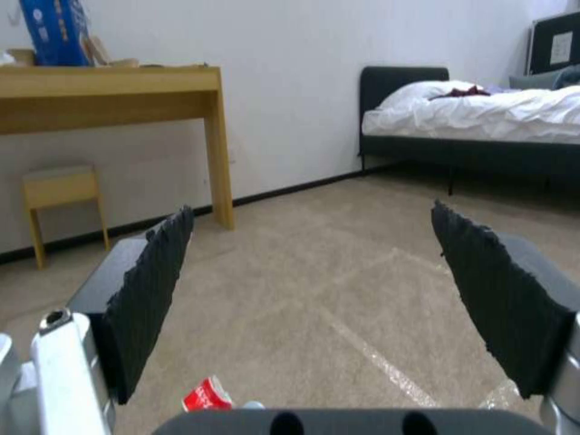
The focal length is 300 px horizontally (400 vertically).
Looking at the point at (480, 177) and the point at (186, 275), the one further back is the point at (480, 177).
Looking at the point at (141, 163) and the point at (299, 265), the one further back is the point at (141, 163).
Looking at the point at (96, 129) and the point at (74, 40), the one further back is the point at (96, 129).
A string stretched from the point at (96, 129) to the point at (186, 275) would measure 1.09 meters.
